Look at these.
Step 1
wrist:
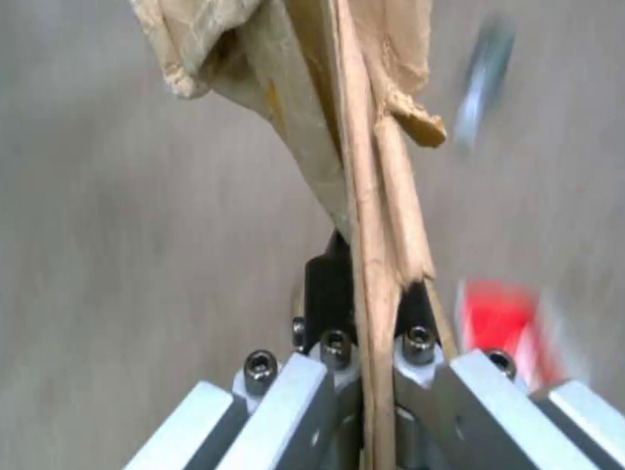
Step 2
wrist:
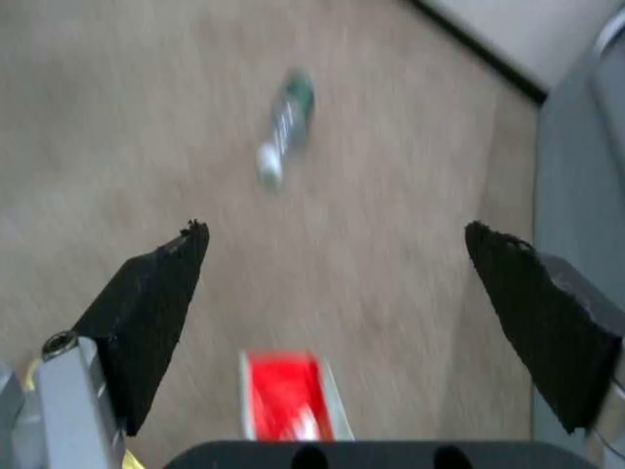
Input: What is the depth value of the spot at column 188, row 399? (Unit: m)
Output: 0.290 metres
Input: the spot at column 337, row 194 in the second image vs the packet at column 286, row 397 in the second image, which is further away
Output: The spot at column 337, row 194 in the second image
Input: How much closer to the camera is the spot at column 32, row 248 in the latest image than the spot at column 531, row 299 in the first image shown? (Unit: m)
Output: 0.144 metres
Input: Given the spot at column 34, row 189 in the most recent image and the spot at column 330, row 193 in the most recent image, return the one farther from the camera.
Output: The spot at column 330, row 193 in the most recent image
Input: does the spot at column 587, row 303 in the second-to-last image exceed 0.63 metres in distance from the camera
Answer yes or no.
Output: No
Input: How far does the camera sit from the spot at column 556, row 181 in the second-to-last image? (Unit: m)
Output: 0.541 metres
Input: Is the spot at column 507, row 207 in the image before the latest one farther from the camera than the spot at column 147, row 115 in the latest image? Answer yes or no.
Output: Yes
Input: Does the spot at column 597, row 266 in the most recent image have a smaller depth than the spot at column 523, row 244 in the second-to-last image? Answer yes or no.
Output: Yes
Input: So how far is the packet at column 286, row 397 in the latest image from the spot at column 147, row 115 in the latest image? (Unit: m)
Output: 0.351 metres
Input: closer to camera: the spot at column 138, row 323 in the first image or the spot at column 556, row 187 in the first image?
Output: The spot at column 138, row 323 in the first image
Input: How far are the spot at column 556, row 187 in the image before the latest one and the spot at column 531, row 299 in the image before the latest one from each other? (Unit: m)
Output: 0.163 metres
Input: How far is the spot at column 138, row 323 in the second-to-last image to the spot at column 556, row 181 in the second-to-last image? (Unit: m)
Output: 0.572 metres
